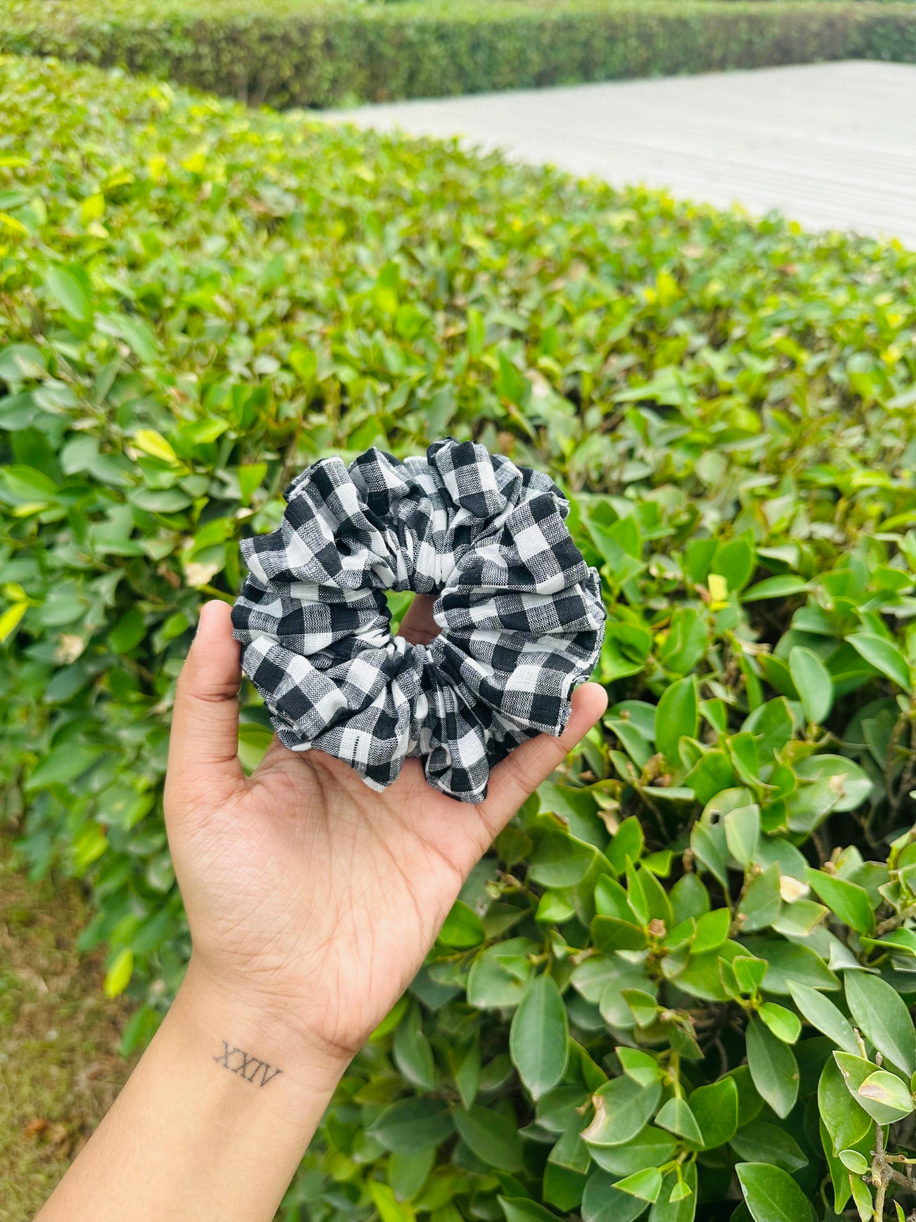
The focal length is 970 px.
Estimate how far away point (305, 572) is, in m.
0.269
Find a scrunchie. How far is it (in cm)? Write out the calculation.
Position in the image: (478, 615)
Opposite edges: (236, 633), (599, 593)
Apparent size = sqrt((599 - 236)^2 + (633 - 593)^2) = 365 px
True size ≈ 10.5 cm
Depth = focal length * true size / apparent size = 970 * 10.5 / 365 = 27.9 cm
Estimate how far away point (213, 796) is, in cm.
28.8
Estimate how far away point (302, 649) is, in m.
0.275
